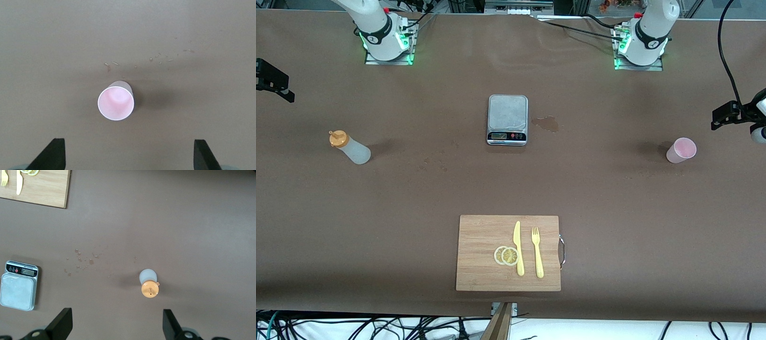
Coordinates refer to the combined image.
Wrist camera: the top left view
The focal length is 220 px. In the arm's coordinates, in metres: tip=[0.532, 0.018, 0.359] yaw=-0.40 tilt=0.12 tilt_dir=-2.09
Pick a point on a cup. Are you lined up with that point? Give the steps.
Cup: pixel (116, 103)
Where the gripper would land: (142, 56)
Error right in the image ≈ -0.065 m
Error up in the image ≈ -0.111 m
Image right, in the arm's axes = (cos(yaw), sin(yaw)) = (cos(-0.40), sin(-0.40)) = (0.921, -0.389)
Image up, in the arm's axes = (-sin(yaw), cos(yaw)) = (0.389, 0.921)
Move = error right · image right + error up · image up = -0.065 · (0.921, -0.389) + (-0.111) · (0.389, 0.921) = (-0.103, -0.077) m
Goal = tip + move = (0.532, 0.018) + (-0.103, -0.077) = (0.429, -0.059) m
Length of the move = √((-0.103)² + (-0.077)²) = 0.129 m
Lined up (within 0.02 m)? 0.129 ≥ 0.02, so no
